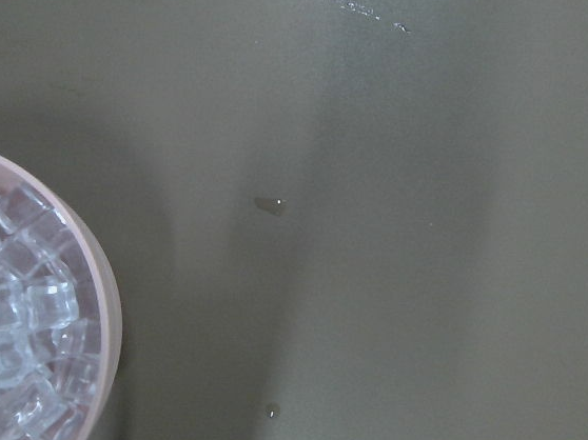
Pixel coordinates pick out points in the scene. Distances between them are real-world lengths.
spatial distance pixel (380, 36) to pixel (371, 101):
0.048 m
depth of pixel (428, 4):
0.342 m
pixel (339, 337) distance from lens:
0.321 m
